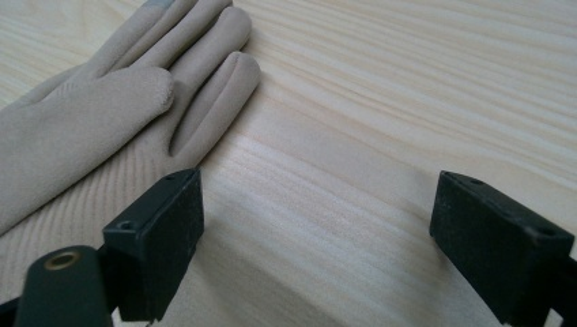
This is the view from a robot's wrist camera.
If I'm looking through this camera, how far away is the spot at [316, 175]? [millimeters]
It's about 114 mm away.
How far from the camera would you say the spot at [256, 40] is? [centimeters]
Estimated at 15.1 cm.
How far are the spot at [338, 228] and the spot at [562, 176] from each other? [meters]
Close to 0.089 m.
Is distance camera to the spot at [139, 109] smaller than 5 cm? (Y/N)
N
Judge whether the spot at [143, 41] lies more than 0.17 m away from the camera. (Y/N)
N
